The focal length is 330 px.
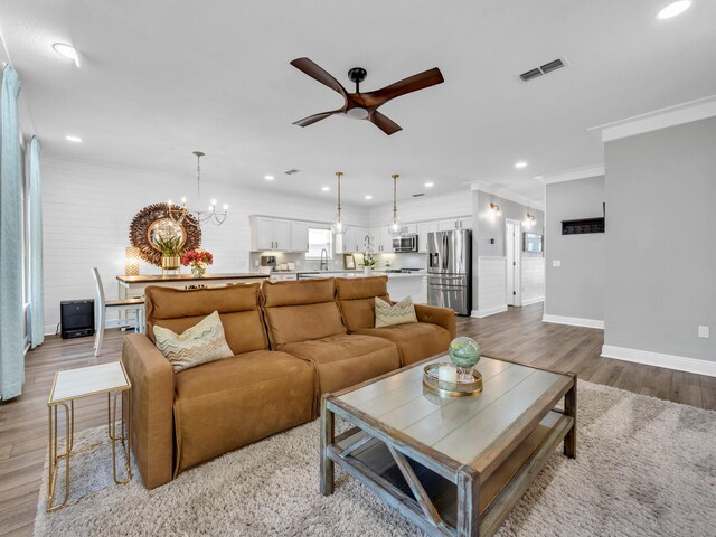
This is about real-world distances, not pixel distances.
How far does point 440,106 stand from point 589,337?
4.11 m

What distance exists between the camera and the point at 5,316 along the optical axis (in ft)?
8.68

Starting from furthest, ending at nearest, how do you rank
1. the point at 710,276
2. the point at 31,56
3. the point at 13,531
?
the point at 710,276 > the point at 31,56 > the point at 13,531

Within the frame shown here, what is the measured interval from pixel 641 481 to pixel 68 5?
433cm

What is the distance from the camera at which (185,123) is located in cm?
374

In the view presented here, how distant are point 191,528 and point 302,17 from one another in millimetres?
2882

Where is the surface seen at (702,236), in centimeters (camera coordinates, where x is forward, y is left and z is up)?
(341, -359, 33)

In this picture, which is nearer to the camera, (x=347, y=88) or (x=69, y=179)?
(x=347, y=88)

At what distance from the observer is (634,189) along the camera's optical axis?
379 centimetres

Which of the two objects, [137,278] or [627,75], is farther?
[137,278]

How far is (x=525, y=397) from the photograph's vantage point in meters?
1.72

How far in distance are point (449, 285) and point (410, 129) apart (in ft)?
13.0

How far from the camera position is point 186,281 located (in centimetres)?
455

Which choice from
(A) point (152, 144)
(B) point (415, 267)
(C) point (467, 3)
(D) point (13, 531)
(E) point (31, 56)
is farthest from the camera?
(B) point (415, 267)

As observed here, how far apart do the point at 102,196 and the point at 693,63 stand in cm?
744

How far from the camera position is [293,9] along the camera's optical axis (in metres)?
2.06

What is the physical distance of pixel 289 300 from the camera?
2.98m

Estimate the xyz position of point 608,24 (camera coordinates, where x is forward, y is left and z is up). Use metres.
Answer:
(2.18, -1.67, 1.63)

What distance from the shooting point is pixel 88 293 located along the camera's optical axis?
5.27 meters

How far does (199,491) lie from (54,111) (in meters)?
4.14

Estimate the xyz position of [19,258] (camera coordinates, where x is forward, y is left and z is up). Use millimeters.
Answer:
(2846, 2945, 83)

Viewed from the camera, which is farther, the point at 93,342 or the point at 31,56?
the point at 93,342

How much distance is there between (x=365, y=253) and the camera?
8.88 m
